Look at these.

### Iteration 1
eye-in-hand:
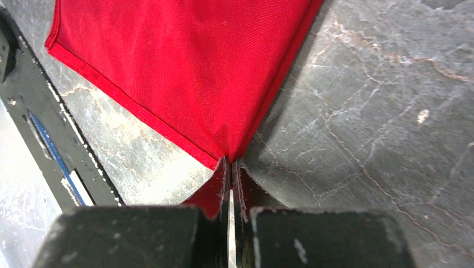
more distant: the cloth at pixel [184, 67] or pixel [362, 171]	the cloth at pixel [184, 67]
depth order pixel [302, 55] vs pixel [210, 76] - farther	pixel [210, 76]
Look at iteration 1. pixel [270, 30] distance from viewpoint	122 millimetres
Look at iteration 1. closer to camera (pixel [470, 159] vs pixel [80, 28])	pixel [470, 159]

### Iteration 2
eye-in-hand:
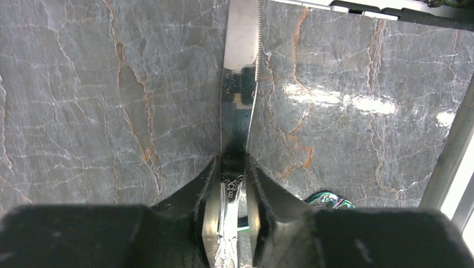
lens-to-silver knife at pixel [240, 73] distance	137 millimetres
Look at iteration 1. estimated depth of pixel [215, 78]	147 millimetres
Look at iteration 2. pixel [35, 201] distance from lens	172 millimetres
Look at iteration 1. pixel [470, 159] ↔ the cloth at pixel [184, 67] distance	151 millimetres
